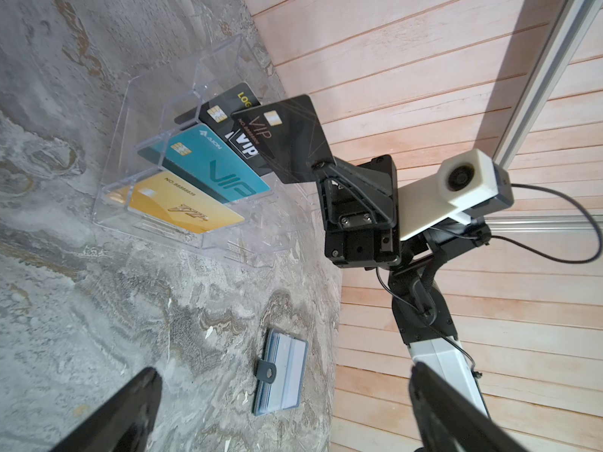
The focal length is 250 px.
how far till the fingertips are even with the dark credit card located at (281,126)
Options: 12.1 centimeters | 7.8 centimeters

12.1 centimeters

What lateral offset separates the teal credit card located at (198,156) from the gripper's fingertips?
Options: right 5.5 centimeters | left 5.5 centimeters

left 5.5 centimeters

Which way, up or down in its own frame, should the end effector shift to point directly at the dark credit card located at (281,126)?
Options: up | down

up

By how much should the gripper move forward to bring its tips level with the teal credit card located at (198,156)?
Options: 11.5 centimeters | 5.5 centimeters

11.5 centimeters

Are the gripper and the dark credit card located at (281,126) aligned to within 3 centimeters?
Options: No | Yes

No

